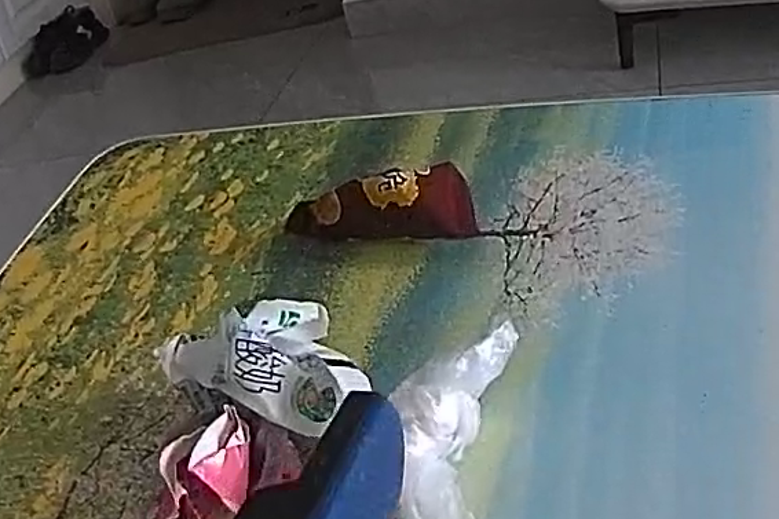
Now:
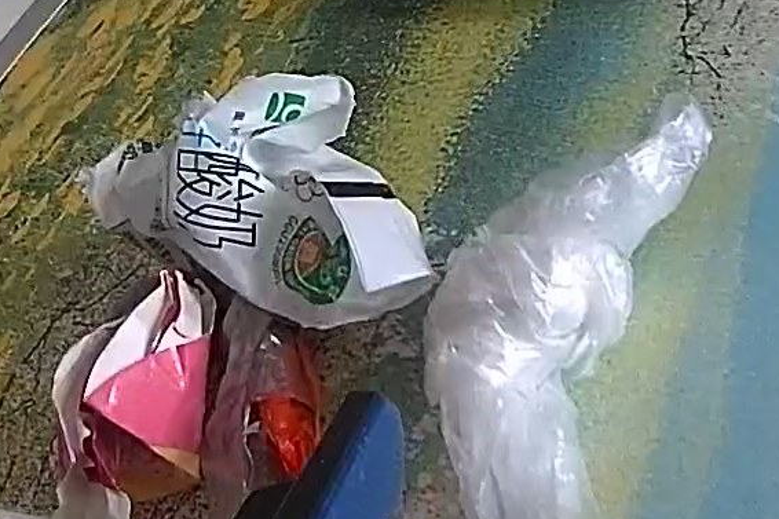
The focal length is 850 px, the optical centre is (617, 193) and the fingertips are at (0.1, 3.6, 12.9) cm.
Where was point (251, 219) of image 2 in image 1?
[278, 378]
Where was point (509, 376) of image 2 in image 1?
[422, 452]
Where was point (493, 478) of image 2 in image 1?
[417, 501]
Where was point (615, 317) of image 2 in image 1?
[472, 429]
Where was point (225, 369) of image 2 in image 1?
[264, 459]
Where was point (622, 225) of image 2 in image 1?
[474, 380]
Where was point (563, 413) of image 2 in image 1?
[450, 475]
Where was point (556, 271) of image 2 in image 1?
[442, 402]
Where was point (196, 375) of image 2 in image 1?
[246, 462]
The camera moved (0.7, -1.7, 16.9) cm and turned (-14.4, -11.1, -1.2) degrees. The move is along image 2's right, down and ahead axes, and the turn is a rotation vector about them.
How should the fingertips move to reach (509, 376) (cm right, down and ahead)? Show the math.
Match in image 1: (422, 452)
Lens distortion: too large to triangulate
Depth by eye: about 15.2 cm
Right of the camera = (x - centre x) * depth / focal length = (509 - 617) * 15.2 / 850 = -1.9 cm
Down from the camera = (y - centre y) * depth / focal length = (376 - 193) * 15.2 / 850 = 3.3 cm
Offset = (right, down, depth) - fingertips = (-1.9, 3.3, 15.2) - (0.1, 3.6, 12.9) = (-2.0, -0.3, 2.3) cm
Would the fingertips close on that exact spot? no
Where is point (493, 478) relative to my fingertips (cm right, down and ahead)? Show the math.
Match in image 1: (417, 501)
Lens distortion: too large to triangulate
Depth by eye: about 14.1 cm
Right of the camera: about -2.2 cm
Down from the camera: about 5.0 cm
Offset = (right, down, depth) - fingertips = (-2.2, 5.0, 14.1) - (0.1, 3.6, 12.9) = (-2.3, 1.4, 1.2) cm
Would the fingertips close on that exact spot? maybe
